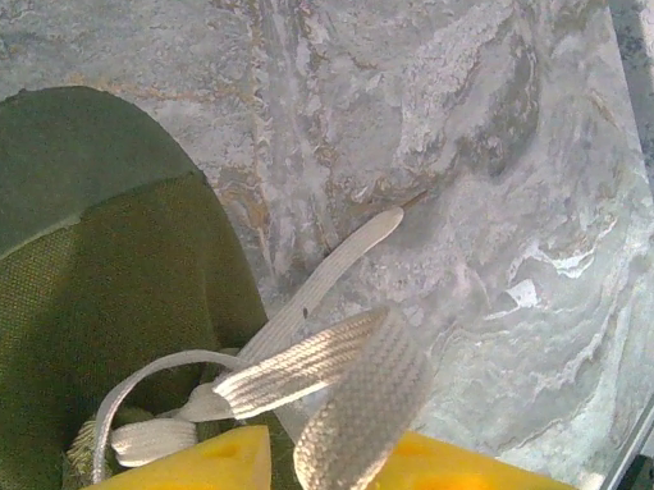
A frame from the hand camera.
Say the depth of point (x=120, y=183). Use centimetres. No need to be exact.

15 centimetres.

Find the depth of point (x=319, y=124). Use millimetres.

243 millimetres.

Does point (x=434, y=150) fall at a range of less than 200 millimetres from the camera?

No.

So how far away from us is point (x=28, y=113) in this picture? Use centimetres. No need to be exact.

14 centimetres.

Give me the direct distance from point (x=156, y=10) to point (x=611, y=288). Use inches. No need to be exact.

16 inches.

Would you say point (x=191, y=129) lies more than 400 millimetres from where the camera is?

No.

